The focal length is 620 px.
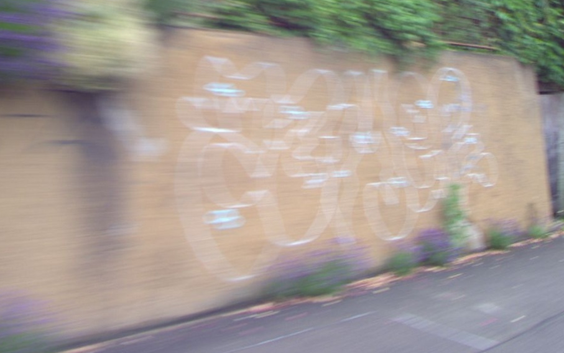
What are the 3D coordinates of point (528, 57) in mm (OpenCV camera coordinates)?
(3462, -1632, 9109)

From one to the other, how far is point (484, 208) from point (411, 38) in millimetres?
2450

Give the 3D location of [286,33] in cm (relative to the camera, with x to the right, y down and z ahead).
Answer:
(3, -122, 546)

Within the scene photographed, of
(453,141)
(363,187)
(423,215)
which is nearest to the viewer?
(363,187)

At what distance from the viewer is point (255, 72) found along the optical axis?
16.9 ft

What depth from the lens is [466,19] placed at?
8.45 metres

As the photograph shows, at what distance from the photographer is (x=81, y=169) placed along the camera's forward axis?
3.90 meters

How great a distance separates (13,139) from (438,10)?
6.05 m

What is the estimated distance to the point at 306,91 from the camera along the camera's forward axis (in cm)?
564

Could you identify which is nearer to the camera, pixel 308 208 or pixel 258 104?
pixel 258 104

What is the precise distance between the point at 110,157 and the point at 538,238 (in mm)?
6766

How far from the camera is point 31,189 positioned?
3710mm

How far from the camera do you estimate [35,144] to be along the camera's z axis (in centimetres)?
372

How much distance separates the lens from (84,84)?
12.8ft

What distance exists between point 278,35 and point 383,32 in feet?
5.68

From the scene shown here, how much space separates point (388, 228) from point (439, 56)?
220cm

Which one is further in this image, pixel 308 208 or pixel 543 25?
pixel 543 25

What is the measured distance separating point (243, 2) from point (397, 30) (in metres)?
1.86

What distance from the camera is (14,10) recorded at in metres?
3.13

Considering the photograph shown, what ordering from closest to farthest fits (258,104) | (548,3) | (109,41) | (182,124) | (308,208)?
(109,41) < (182,124) < (258,104) < (308,208) < (548,3)

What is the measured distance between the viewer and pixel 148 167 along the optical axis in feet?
14.2

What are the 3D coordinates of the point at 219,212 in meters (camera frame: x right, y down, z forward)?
(-0.49, 0.27, 4.80)

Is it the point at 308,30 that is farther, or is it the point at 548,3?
the point at 548,3
